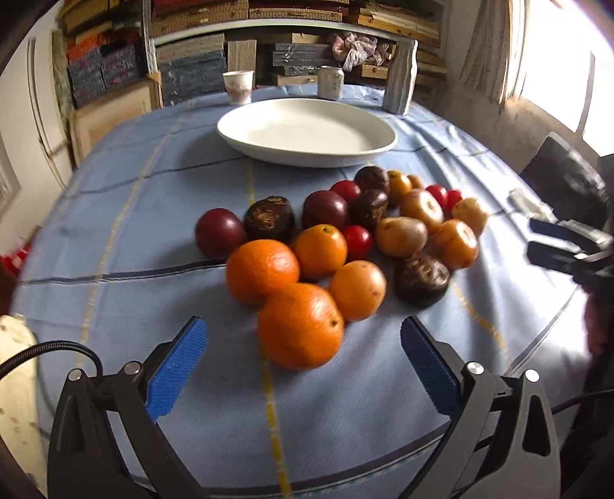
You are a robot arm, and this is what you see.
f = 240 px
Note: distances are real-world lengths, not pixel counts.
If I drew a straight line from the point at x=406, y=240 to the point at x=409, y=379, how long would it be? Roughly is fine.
10 cm
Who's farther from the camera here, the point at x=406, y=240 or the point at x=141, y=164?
The point at x=141, y=164
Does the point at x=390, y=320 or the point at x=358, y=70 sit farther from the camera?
The point at x=358, y=70
